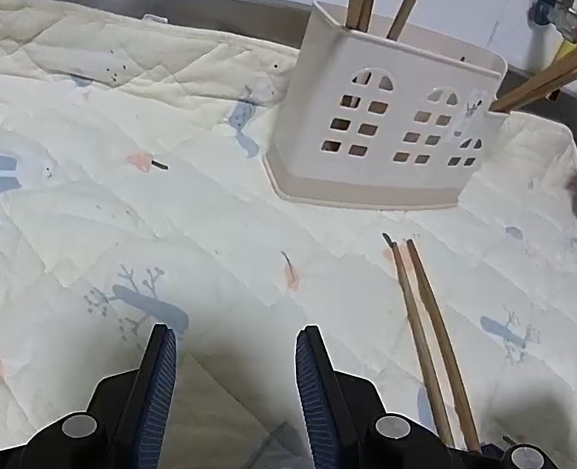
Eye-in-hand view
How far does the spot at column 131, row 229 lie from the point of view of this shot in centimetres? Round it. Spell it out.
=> Twenty-eight centimetres
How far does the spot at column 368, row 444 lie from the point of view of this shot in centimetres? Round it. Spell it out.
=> Eight centimetres
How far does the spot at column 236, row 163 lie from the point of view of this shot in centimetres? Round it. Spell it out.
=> Thirty-seven centimetres
